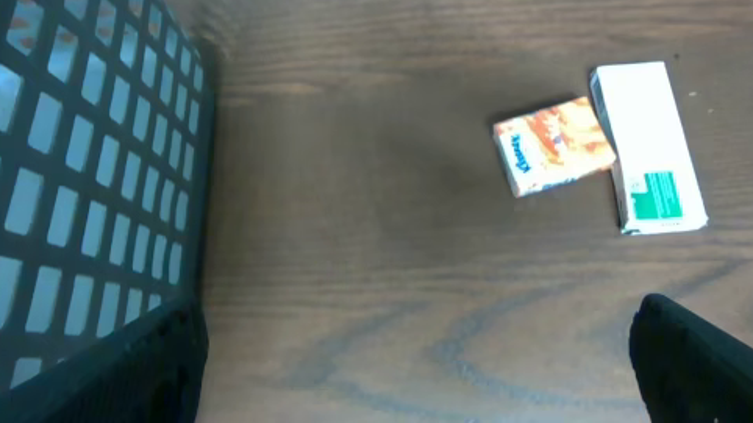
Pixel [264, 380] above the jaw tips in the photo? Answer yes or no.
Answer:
No
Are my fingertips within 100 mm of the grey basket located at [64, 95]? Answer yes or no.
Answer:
No
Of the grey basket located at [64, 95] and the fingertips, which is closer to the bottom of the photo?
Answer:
The fingertips
